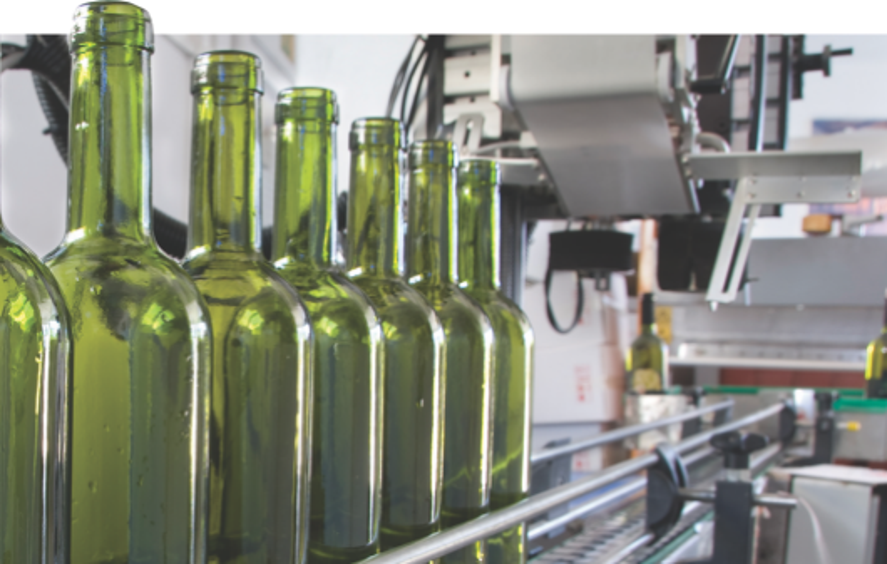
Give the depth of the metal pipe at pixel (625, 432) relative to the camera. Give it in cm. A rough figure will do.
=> Roughly 130 cm.
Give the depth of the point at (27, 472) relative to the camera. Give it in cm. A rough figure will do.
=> Roughly 50 cm.
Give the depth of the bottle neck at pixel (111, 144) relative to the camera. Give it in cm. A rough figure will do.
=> Roughly 53 cm.
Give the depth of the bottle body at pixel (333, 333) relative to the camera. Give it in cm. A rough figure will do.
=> Roughly 63 cm.
